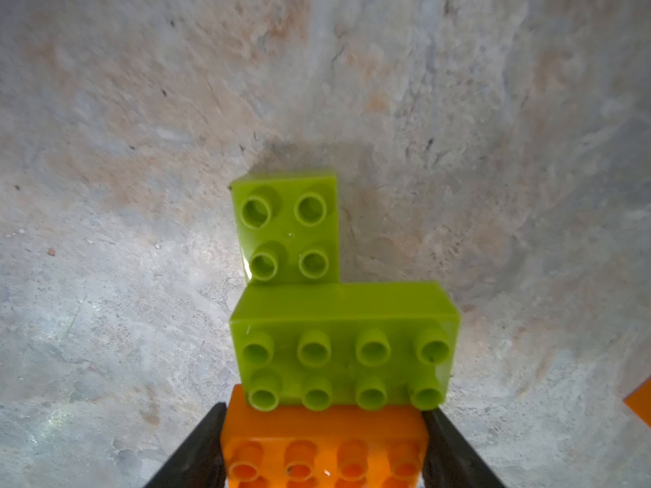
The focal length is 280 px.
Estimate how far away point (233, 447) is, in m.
0.077
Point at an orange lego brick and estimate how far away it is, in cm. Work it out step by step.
Position in the image: (323, 447)
Opposite edges: (221, 435), (425, 459)
Size in pixels = √((425 - 221)² + (459 - 435)²) = 205 px
Real size ≈ 5.9 cm
Distance from the camera = focal length × real size / size in pixels = 280 × 5.9 / 205 = 8.1 cm
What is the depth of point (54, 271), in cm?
12.1
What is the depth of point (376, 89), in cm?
9.0
